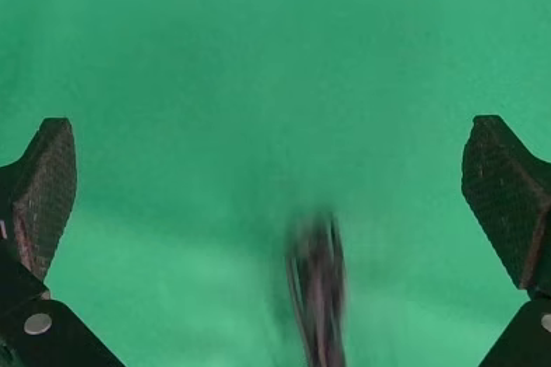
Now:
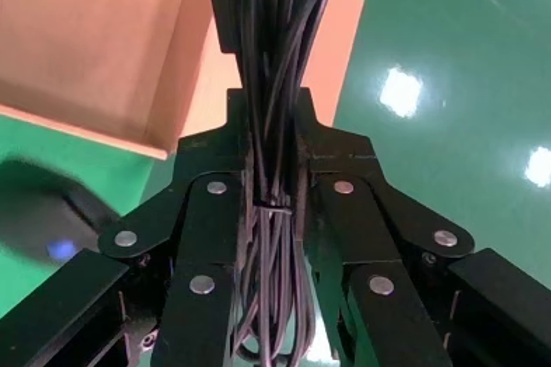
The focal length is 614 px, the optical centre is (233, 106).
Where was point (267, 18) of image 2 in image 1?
moved
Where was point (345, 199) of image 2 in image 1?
on the gripper
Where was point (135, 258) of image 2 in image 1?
on the gripper
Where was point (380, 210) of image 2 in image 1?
on the gripper
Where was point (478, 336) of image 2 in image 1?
on the gripper
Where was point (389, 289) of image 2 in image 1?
on the gripper
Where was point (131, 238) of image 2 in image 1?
on the gripper
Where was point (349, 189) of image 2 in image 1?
on the gripper
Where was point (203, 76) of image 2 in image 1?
out of view
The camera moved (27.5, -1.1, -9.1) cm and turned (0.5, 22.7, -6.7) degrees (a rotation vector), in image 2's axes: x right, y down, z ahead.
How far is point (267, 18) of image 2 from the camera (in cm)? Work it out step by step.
Same point in image 1: it moved, so can't triangulate
Depth by eye ~ 14.3 cm
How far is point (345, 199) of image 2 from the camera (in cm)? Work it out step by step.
Same point in image 1: it moves with the camera, so can't triangulate
Depth by eye ~ 11.0 cm
